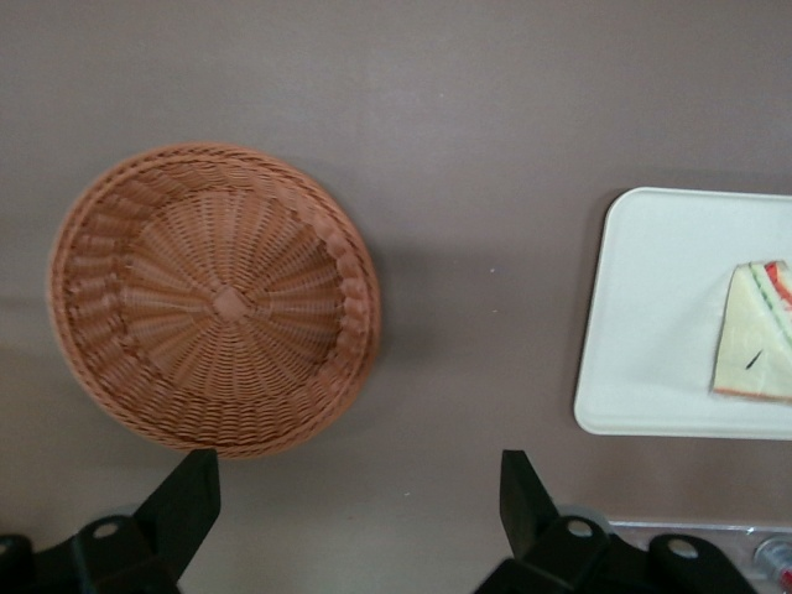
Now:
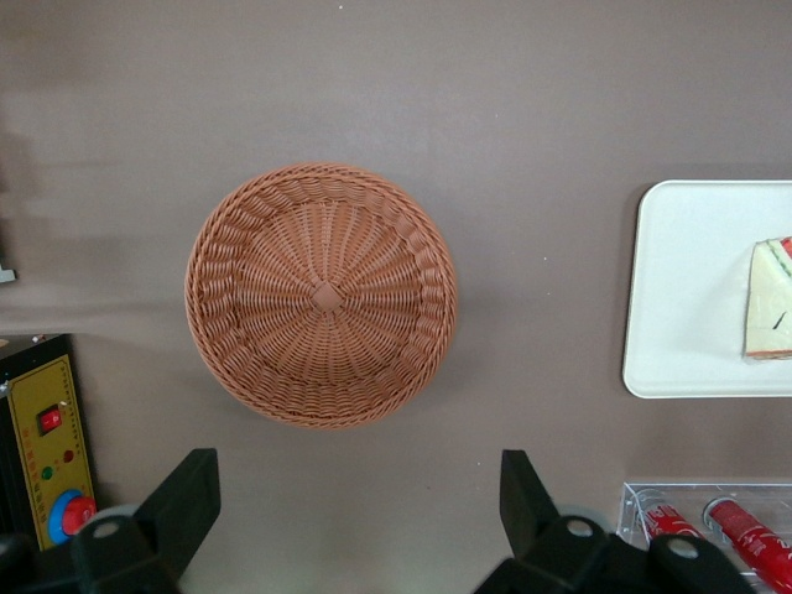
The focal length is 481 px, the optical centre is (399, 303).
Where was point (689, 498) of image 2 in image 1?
[640, 539]
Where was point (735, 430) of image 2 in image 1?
[694, 470]
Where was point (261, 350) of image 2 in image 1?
[154, 361]
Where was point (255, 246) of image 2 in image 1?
[144, 239]
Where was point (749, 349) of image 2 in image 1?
[717, 385]
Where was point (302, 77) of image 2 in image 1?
[201, 31]
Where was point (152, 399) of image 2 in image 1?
[26, 409]
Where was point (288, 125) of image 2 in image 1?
[184, 92]
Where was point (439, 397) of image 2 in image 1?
[364, 422]
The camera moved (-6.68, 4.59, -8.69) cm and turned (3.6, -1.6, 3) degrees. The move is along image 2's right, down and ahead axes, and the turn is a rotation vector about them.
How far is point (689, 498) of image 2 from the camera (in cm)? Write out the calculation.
Same point in image 1: (640, 539)
Lens distortion: small
With the camera's turn undone = (640, 539) rotated by (-3.6, 1.6, -3) degrees = (679, 568)
Shift in y = 568 − 498 = 70 px
Pixels from centre = 568 − 303 = 265 px
Depth = (focal length × move down − pixels from centre × move ahead) ÷ shift = (481 × 4.59 − 265 × (-8.69)) ÷ 70 = (2207.79 − (-2302.85)) ÷ 70 = 4510.64 ÷ 70 = 64.4 cm
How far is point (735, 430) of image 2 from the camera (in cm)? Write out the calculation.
Same point in image 1: (694, 470)
Lens distortion: small
With the camera's turn undone = (694, 470) rotated by (-3.6, 1.6, -3) degrees = (730, 491)
Shift in y = 491 − 430 = 61 px
Pixels from centre = 491 − 303 = 188 px
Depth = (focal length × move down − pixels from centre × move ahead) ÷ shift = (481 × 4.59 − 188 × (-8.69)) ÷ 61 = (2207.79 − (-1633.72)) ÷ 61 = 3841.51 ÷ 61 = 63.0 cm
